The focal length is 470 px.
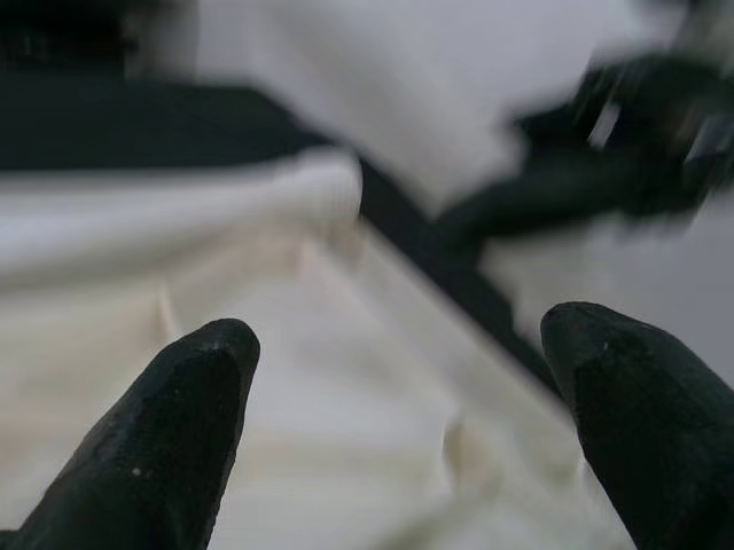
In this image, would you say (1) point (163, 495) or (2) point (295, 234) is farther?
(2) point (295, 234)

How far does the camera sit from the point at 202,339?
0.08 meters

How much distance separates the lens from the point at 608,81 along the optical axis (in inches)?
7.35

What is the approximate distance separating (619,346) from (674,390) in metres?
0.01

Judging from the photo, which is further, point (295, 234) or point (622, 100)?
point (295, 234)

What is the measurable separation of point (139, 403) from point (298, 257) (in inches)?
12.09

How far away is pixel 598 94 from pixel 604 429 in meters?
0.16

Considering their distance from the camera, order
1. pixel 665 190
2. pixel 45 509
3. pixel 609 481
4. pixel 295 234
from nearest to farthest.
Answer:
pixel 45 509 < pixel 609 481 < pixel 665 190 < pixel 295 234

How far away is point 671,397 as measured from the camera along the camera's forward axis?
0.07m

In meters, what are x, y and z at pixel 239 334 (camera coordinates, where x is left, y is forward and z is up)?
(0.026, 0.093, -0.013)

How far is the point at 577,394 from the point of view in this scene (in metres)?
0.08

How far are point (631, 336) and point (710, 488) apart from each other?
2.6 cm

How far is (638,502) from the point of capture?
0.07 meters

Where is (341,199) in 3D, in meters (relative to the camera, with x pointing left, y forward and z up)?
(0.023, 0.404, 0.062)

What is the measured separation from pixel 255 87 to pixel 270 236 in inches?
22.28

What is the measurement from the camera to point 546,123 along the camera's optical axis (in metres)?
0.21

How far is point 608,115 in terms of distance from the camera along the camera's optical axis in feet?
0.62

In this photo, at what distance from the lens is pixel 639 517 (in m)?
0.07

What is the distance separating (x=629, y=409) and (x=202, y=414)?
66 millimetres

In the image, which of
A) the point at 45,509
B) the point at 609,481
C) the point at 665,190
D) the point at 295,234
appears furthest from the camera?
the point at 295,234

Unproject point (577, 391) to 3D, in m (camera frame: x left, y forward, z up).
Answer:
(-0.038, 0.084, -0.022)

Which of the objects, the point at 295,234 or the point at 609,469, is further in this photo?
the point at 295,234

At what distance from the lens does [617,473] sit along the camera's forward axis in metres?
0.07
